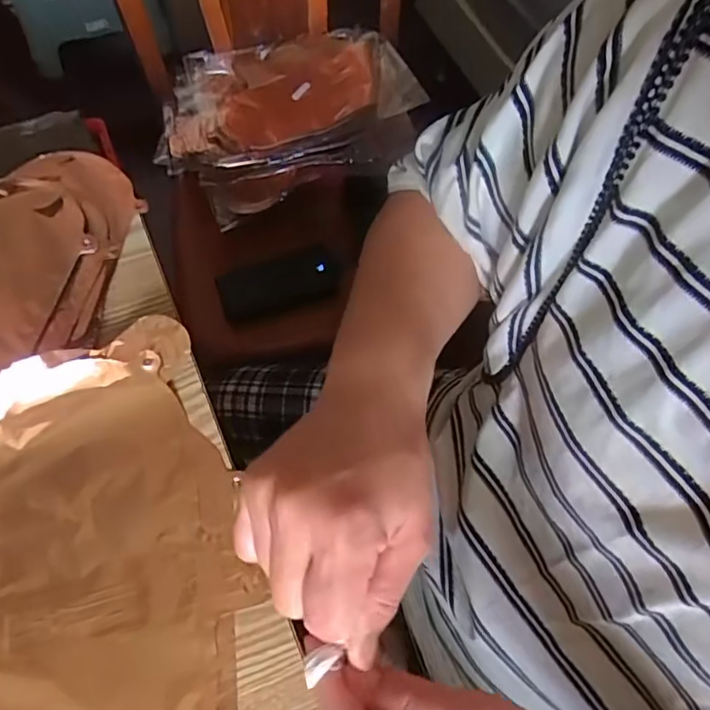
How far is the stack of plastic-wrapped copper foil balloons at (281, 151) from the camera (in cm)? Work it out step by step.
Edge pixels: (157, 165), (396, 51)
True size ≈ 37.6 cm
Size in pixels = √((396 - 157)² + (165 - 51)²) = 265 px
Focal length ≈ 580 px
Depth = focal length · true size / size in pixels = 580 · 37.6 / 265 = 82.3 cm
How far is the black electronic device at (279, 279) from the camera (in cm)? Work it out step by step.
Edge pixels: (220, 302), (341, 267)
True size ≈ 17.0 cm
Size in pixels = √((341 - 220)² + (302 - 267)²) = 126 px
Depth = focal length · true size / size in pixels = 580 · 17.0 / 126 = 78.3 cm
